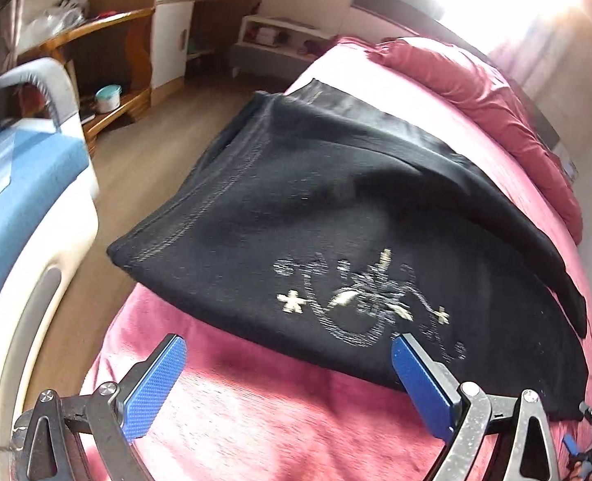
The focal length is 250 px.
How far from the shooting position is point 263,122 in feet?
0.735

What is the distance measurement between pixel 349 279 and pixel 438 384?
0.307ft

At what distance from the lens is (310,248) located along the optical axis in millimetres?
160

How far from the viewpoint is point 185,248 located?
0.468ft

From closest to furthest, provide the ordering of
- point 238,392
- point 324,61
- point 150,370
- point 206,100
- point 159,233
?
1. point 150,370
2. point 238,392
3. point 159,233
4. point 324,61
5. point 206,100

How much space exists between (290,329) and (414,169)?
172 mm

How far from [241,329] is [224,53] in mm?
1725

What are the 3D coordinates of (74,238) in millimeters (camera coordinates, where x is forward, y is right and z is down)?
(374, -456, -16)

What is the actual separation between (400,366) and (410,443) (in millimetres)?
82

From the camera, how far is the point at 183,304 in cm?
12.4

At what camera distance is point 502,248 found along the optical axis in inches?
9.08

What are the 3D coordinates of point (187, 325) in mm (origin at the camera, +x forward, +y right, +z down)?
(128, -61, 47)

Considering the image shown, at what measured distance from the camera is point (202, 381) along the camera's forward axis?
110mm

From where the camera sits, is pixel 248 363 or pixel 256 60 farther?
pixel 256 60

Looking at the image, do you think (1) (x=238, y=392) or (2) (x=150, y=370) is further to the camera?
(1) (x=238, y=392)

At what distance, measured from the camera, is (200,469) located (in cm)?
8.0

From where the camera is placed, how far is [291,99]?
244 mm

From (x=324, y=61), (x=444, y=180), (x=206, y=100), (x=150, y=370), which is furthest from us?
(x=206, y=100)

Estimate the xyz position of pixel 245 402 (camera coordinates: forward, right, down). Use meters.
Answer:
(0.109, -0.026, 0.082)

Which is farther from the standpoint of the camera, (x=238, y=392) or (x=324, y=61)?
(x=324, y=61)

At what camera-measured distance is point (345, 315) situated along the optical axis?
0.141 m

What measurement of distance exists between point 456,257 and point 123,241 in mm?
264

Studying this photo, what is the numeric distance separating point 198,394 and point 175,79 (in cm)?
145.1
